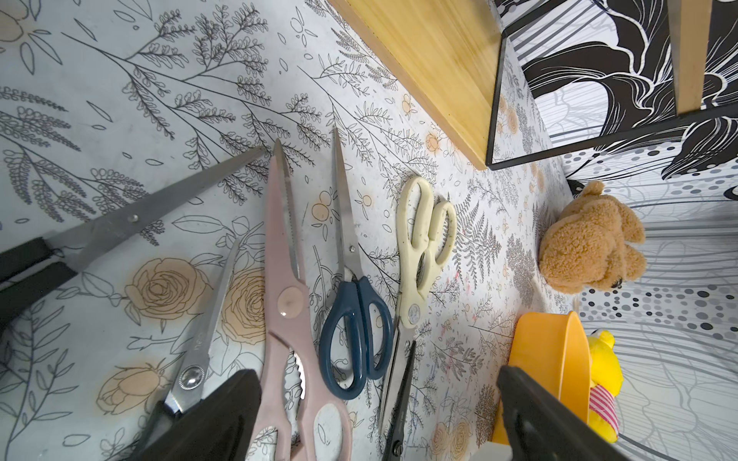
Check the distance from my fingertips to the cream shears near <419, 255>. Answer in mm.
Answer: 138 mm.
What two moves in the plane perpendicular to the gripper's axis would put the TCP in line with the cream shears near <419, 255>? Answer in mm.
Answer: Right: 40 mm; down: 30 mm.
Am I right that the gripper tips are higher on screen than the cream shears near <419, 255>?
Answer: No.
